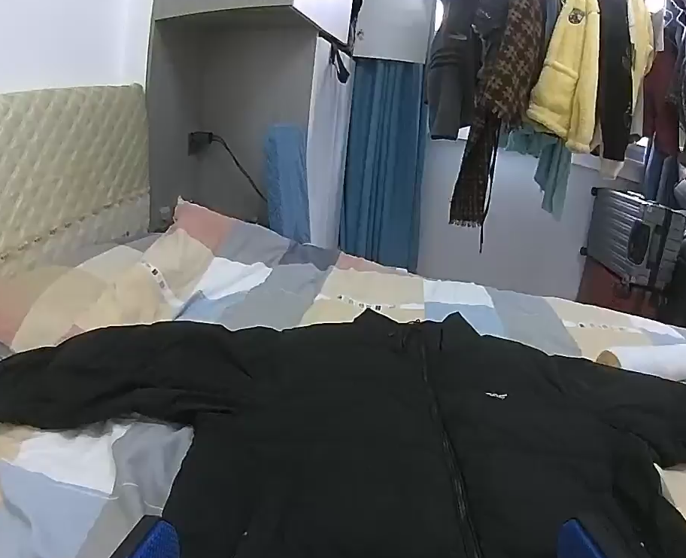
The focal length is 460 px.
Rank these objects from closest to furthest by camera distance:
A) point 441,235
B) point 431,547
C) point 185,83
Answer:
point 431,547
point 185,83
point 441,235

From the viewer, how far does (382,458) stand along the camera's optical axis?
0.473m

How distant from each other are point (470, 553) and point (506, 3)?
157.7 cm

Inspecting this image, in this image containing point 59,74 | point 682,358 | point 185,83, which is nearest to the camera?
point 682,358

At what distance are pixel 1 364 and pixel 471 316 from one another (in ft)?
2.947

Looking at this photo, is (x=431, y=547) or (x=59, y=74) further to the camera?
(x=59, y=74)

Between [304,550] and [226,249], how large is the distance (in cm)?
91.7

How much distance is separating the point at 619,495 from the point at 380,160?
2.137 m

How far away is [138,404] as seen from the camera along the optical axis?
545mm

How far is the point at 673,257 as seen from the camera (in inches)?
70.40

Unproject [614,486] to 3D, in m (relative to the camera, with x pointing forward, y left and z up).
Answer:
(0.439, -0.327, -0.232)

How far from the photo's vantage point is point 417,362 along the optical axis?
70.8 centimetres

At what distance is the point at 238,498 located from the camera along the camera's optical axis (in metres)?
0.409

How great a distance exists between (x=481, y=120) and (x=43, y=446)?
1617 millimetres

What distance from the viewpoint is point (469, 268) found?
2.631m

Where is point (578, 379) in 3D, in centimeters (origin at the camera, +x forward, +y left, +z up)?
(66.2, -37.9, -14.7)

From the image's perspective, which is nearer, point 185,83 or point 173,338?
point 173,338

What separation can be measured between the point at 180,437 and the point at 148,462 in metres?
0.065

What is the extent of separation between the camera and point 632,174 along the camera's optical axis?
2.193 meters

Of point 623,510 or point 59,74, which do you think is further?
point 59,74

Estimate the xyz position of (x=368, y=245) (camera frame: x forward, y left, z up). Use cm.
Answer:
(252.7, -13.5, 18.6)

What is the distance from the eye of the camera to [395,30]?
2.115 metres

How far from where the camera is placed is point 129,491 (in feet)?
1.365
